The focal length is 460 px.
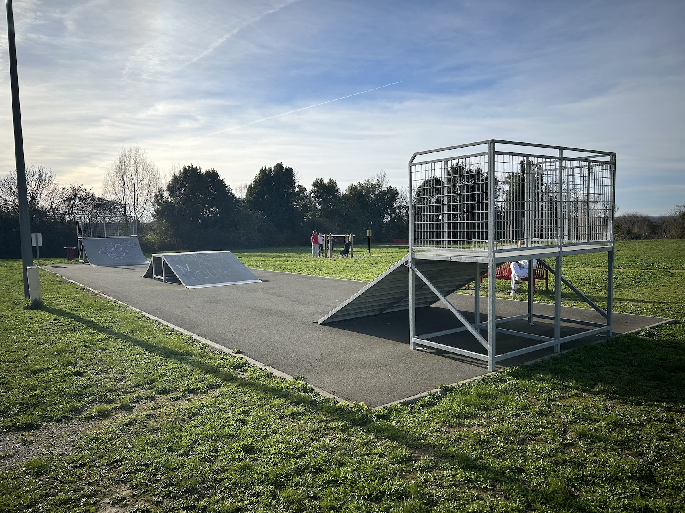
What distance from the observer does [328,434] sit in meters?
4.25

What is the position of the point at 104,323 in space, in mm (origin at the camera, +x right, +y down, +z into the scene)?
(-4932, 1384, 9586)

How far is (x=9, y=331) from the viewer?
29.1 ft

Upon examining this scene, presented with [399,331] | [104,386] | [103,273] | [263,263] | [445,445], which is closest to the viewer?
[445,445]

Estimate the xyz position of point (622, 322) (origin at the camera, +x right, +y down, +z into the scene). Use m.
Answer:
(5.25, 1.24, 8.67)

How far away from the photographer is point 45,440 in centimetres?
432

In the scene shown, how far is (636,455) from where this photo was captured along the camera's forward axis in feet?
12.5

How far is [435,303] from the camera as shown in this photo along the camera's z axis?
11500mm

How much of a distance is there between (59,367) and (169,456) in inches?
144

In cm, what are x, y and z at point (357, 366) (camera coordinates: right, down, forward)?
(20, 151, 637)

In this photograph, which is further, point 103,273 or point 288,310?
point 103,273

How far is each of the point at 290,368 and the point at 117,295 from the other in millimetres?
9781

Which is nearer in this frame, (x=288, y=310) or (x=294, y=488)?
(x=294, y=488)

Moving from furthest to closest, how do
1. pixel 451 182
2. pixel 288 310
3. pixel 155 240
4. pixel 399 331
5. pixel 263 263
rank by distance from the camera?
pixel 155 240, pixel 263 263, pixel 288 310, pixel 399 331, pixel 451 182

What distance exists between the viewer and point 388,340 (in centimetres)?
784

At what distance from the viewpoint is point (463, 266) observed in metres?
8.64

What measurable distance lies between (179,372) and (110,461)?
2.28 m

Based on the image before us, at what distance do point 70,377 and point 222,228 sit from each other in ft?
137

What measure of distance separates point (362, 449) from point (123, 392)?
323 centimetres

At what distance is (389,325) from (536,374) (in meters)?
3.58

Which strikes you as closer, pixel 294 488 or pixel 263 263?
pixel 294 488

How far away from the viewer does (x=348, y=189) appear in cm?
5491

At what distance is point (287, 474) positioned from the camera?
358 centimetres
